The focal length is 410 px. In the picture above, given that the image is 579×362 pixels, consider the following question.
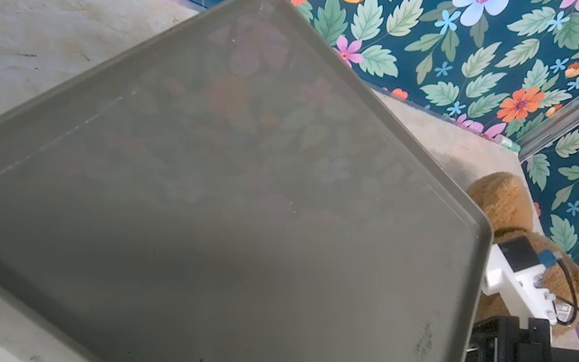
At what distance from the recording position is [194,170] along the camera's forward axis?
0.180 metres

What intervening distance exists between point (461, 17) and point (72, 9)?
49.0 cm

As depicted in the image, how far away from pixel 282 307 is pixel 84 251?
0.235 ft

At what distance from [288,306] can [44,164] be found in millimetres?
97

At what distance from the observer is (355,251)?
0.647ft

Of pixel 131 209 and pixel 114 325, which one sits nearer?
pixel 114 325

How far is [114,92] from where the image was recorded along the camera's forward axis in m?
0.180

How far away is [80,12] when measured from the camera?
47.3cm

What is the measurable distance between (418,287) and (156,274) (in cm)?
12.9

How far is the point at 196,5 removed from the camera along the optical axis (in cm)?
57.5

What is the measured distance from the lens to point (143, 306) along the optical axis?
14.3 centimetres

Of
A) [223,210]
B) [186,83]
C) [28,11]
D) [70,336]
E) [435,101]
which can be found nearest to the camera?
[70,336]

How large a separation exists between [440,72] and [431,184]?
0.495 metres

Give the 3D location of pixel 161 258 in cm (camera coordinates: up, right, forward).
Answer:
(-2.7, -4.5, 15.5)

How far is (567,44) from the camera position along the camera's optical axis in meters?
0.646

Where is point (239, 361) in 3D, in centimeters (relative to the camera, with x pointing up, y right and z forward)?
(-6.3, -1.8, 14.7)

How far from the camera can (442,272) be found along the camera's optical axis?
21.9 centimetres

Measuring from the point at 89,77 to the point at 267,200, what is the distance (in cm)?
7.8

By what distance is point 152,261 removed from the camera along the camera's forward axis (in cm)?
15.3

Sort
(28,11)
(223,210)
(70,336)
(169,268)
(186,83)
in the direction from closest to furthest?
1. (70,336)
2. (169,268)
3. (223,210)
4. (186,83)
5. (28,11)

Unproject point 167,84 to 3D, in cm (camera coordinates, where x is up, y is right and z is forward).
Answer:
(3.7, -5.0, 19.5)

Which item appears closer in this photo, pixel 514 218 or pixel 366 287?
pixel 366 287

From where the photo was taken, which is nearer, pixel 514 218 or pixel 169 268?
pixel 169 268
